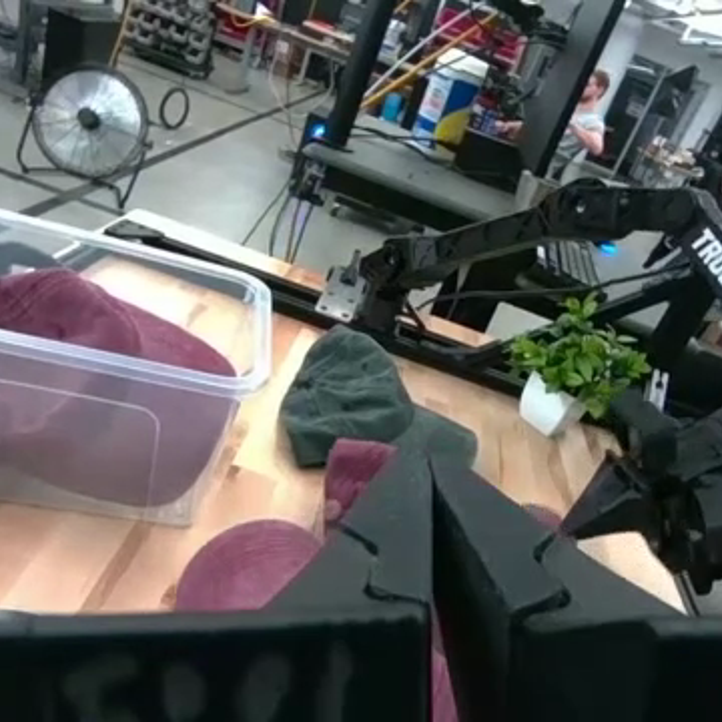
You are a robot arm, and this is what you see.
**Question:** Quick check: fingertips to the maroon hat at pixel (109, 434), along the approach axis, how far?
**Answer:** The remaining forward travel before the fingers are even with the maroon hat at pixel (109, 434) is 29.1cm.

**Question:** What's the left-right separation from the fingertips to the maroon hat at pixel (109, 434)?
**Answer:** The left/right displacement of the maroon hat at pixel (109, 434) relative to the tool tip is 18.7cm left.

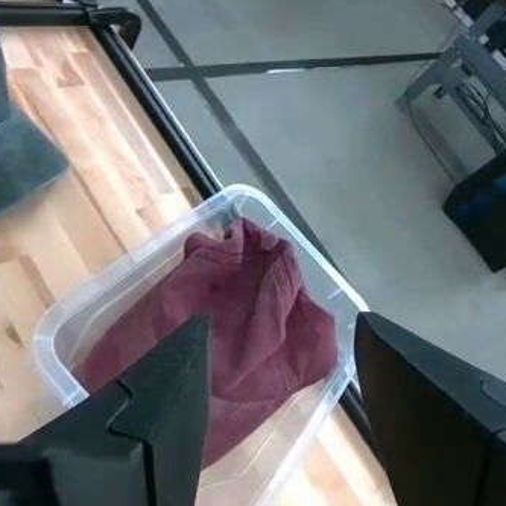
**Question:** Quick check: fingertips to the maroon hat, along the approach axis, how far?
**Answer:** The remaining forward travel before the fingers are even with the maroon hat is 28.1cm.

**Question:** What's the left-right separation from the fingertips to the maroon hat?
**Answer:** The left/right displacement of the maroon hat relative to the tool tip is 2.1cm left.

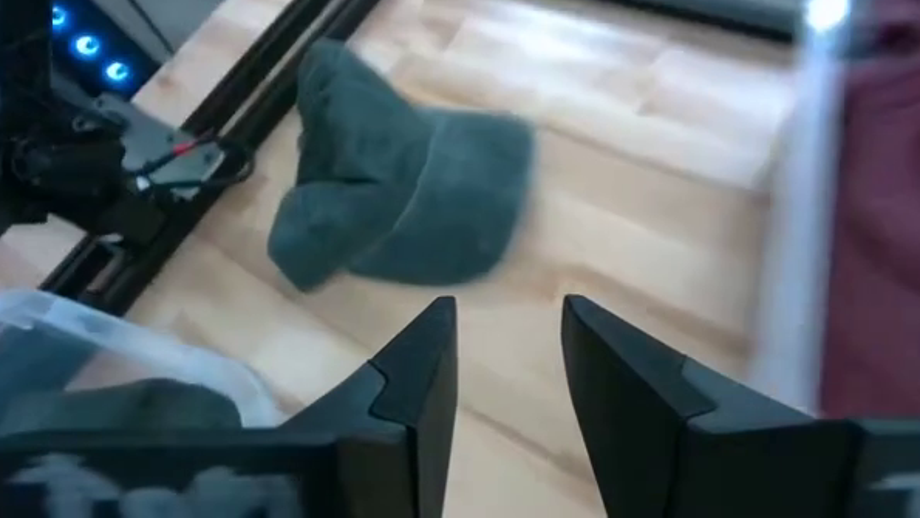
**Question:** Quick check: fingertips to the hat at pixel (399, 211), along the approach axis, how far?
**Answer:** The remaining forward travel before the fingers are even with the hat at pixel (399, 211) is 23.1cm.

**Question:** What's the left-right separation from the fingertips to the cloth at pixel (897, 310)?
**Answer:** The left/right displacement of the cloth at pixel (897, 310) relative to the tool tip is 16.1cm right.

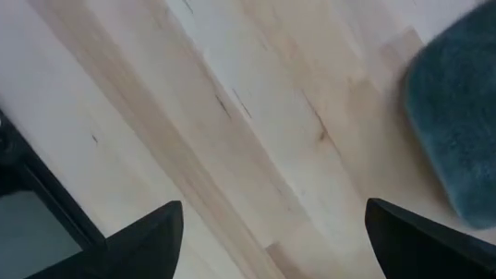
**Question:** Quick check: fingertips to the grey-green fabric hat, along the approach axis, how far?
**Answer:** The remaining forward travel before the fingers are even with the grey-green fabric hat is 9.2cm.

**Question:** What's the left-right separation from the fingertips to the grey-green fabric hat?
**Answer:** The left/right displacement of the grey-green fabric hat relative to the tool tip is 12.9cm right.

